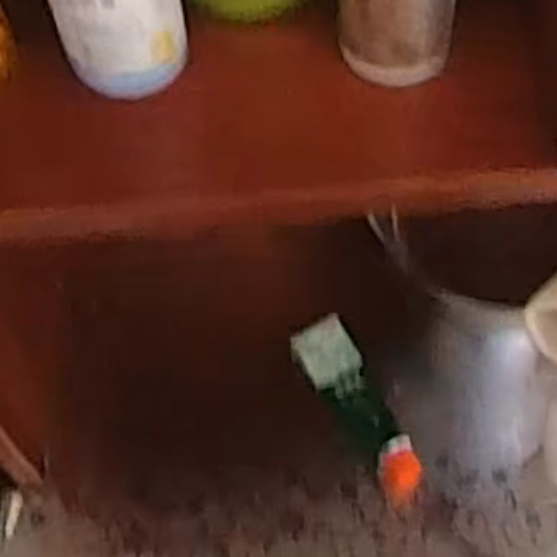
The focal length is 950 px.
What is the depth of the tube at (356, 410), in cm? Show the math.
Endpoints: (309, 324), (414, 498)
Actual span ~ 16.8 cm
Span in pixels = sqrt((414 - 309)**2 + (498 - 324)**2) = 203 px
Depth = focal length * actual span / span in pixels = 950 * 16.8 / 203 = 78.6 cm
